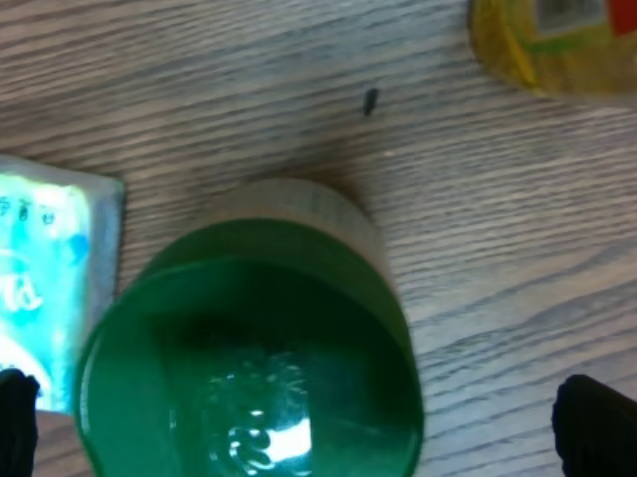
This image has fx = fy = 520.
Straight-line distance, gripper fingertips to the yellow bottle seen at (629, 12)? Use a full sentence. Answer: From the end effector fingertips to the yellow bottle seen at (629, 12) it is 85mm.
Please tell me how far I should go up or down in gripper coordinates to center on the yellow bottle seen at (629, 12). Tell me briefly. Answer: You'd move 66mm up.
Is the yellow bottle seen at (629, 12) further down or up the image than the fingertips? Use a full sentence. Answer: The yellow bottle seen at (629, 12) is further up in the image.
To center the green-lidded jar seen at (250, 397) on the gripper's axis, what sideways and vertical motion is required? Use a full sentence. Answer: Pointing the fingers straight at the green-lidded jar seen at (250, 397) calls for a shift of 10mm to the left and 2mm up.
